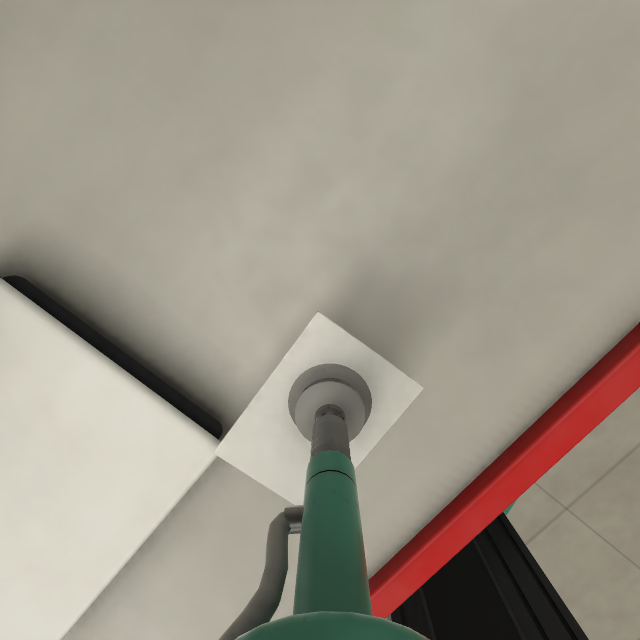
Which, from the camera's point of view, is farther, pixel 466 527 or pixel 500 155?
pixel 466 527

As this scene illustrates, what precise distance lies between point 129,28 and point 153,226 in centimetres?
11.7

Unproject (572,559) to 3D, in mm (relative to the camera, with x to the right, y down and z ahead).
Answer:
(871, 827, 1177)

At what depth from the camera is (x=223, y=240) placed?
23.3cm

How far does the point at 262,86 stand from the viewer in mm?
214

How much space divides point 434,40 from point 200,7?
14.3cm

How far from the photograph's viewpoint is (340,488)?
0.105m

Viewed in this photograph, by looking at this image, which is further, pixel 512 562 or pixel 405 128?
pixel 512 562

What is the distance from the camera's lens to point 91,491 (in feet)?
0.765

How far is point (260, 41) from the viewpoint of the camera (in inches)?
8.23

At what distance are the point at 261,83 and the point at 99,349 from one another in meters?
0.202

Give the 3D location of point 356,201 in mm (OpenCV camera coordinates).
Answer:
(24, -79, 226)

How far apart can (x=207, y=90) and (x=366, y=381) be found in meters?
0.204

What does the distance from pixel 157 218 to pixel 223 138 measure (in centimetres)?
6.9

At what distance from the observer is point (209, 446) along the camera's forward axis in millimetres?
224

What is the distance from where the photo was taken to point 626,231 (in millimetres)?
226

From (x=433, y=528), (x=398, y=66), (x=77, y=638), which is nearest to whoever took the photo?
(x=398, y=66)

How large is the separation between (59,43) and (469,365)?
1.117 feet

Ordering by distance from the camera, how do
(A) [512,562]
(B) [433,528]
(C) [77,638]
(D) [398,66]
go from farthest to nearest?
(A) [512,562]
(C) [77,638]
(B) [433,528]
(D) [398,66]

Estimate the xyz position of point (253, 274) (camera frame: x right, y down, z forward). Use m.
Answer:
(-0.046, -0.032, 0.237)

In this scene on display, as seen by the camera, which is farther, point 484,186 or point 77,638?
point 77,638

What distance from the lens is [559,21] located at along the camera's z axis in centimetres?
20.3

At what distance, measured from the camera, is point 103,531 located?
23.9 cm
